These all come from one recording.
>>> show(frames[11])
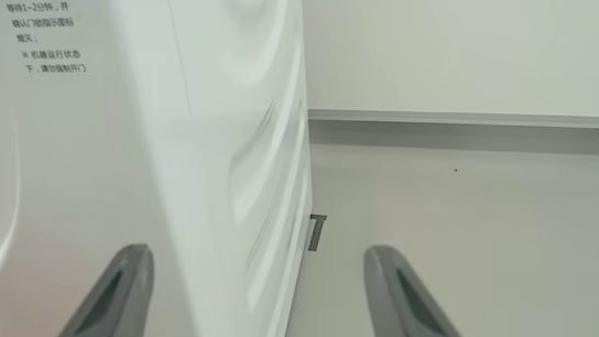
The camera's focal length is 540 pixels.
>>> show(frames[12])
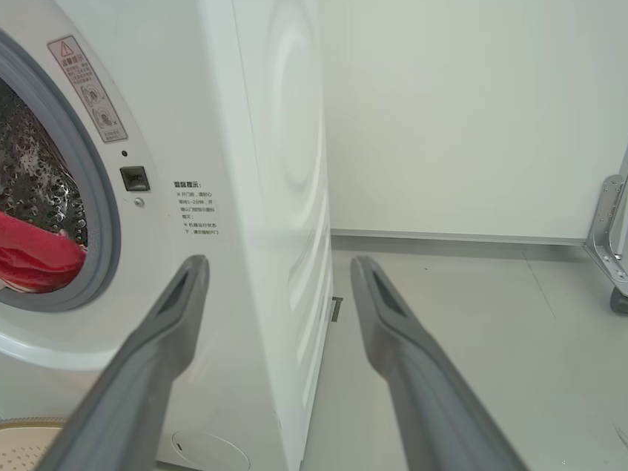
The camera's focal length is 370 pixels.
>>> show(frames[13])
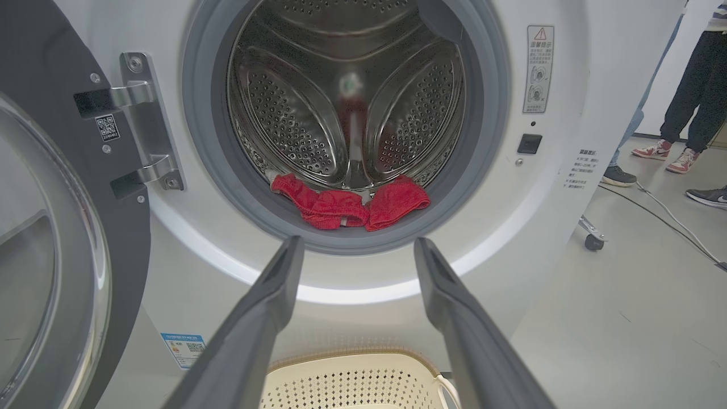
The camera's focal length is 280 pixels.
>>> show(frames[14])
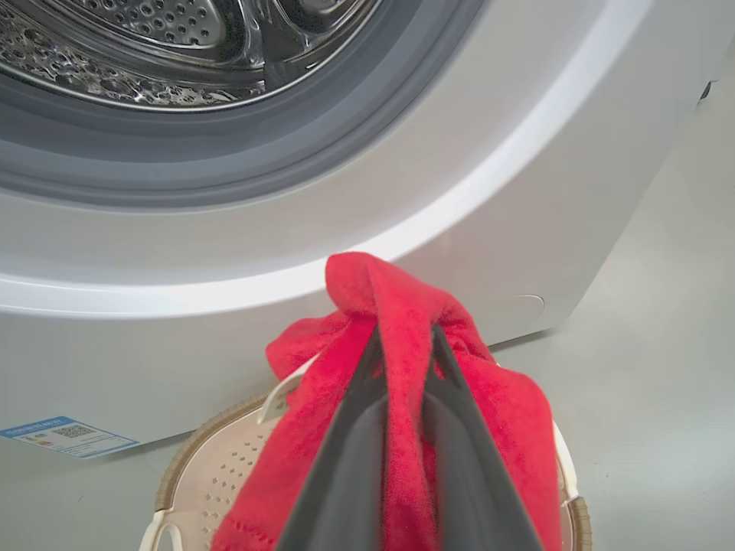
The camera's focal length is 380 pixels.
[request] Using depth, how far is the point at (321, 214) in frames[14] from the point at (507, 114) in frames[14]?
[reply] 12.4 cm
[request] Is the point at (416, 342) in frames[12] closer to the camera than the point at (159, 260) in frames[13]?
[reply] yes
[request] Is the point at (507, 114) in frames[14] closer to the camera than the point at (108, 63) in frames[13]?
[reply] yes
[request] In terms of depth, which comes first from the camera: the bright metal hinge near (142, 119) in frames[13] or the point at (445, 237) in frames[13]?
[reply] the bright metal hinge near (142, 119) in frames[13]
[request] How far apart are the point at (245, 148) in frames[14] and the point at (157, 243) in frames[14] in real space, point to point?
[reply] 8.8 cm
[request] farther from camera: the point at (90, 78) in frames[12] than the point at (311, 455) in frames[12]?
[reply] no
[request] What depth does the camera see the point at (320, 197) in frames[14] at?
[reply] 23.3 cm
